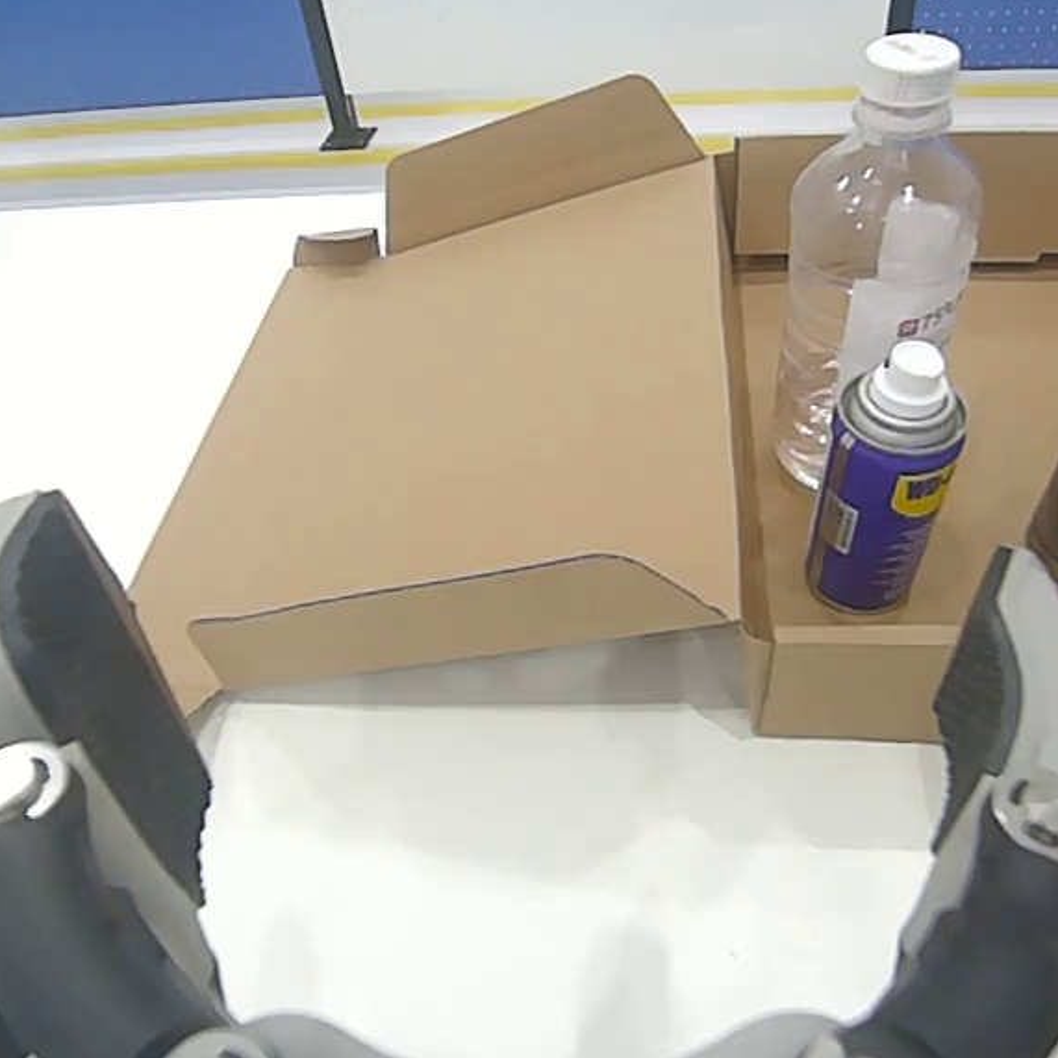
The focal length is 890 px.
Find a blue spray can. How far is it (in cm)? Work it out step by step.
Position in the image: (897, 443)
Edges: (827, 463), (947, 488)
Span in the image = √((947 − 827)² + (488 − 463)²) = 123 px
Physical span ≈ 4.0 cm
Depth = focal length × physical span ÷ span in the image = 890 × 4.0 ÷ 123 = 28.9 cm
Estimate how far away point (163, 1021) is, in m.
0.069
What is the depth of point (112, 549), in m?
0.423
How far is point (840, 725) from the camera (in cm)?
31.6
